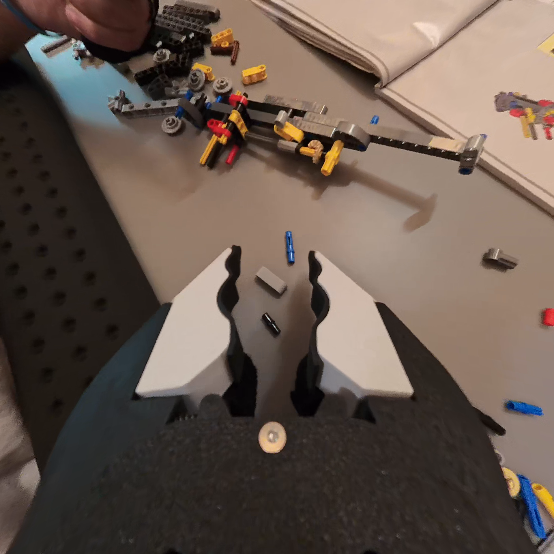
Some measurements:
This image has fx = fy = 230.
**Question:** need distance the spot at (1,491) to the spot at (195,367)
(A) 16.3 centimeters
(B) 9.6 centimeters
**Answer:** A

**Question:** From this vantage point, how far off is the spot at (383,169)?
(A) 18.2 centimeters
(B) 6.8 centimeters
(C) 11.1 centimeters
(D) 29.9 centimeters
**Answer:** A

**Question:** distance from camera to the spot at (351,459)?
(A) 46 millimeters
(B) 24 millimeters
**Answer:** A

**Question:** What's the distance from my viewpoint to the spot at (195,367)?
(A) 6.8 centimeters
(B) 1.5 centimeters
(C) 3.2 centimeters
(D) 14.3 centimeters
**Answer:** A

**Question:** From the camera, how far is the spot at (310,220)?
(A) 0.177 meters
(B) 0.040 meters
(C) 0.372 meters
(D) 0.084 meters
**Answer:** A

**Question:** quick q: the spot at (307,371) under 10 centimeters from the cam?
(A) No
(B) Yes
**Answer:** A

